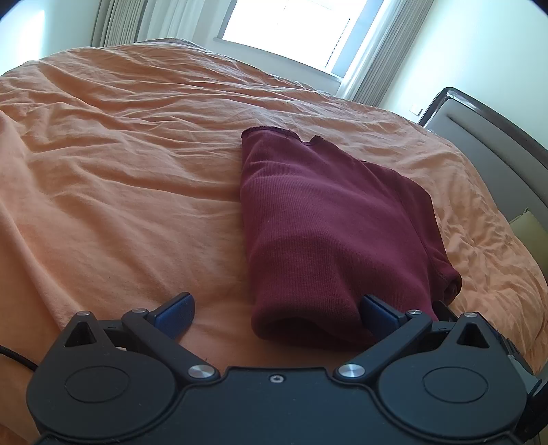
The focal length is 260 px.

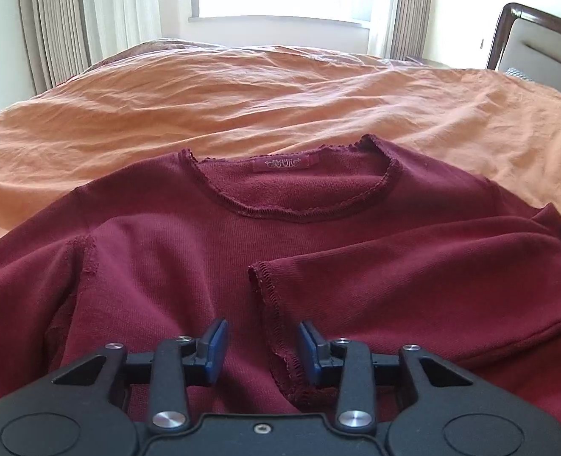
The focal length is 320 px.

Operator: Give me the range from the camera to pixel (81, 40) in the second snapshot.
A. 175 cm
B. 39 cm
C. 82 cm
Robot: A. 175 cm
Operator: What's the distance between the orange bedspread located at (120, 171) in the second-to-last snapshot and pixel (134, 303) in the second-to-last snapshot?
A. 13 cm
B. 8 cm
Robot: A. 13 cm
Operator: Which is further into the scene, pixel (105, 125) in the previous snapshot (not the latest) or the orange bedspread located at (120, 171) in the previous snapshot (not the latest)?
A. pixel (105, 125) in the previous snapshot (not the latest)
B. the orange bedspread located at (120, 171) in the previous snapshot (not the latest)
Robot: A. pixel (105, 125) in the previous snapshot (not the latest)
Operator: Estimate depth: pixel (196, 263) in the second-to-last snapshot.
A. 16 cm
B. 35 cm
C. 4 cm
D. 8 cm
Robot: A. 16 cm
